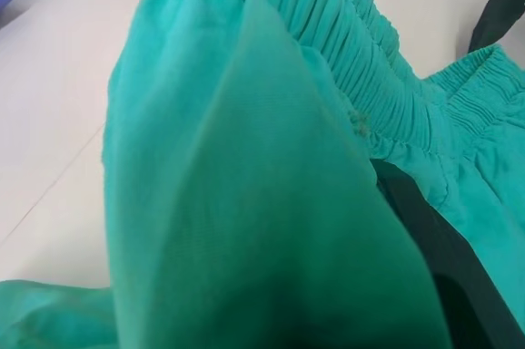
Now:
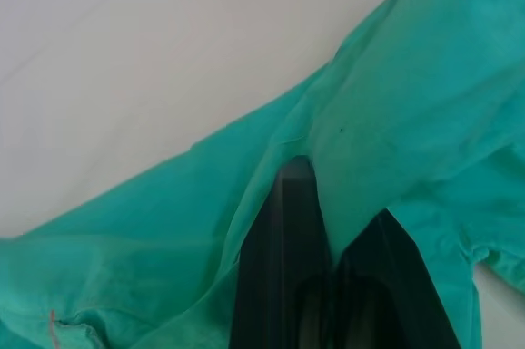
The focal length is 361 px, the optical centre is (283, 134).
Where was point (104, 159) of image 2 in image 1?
hidden
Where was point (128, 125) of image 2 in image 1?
hidden
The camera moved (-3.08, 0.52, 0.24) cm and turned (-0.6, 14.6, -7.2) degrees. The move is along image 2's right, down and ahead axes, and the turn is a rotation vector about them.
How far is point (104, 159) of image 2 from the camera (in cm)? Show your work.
Match in image 1: hidden, so can't triangulate
Depth ≈ 19.3 cm
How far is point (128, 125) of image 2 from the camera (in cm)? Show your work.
Match in image 1: hidden, so can't triangulate
Depth ≈ 20.9 cm
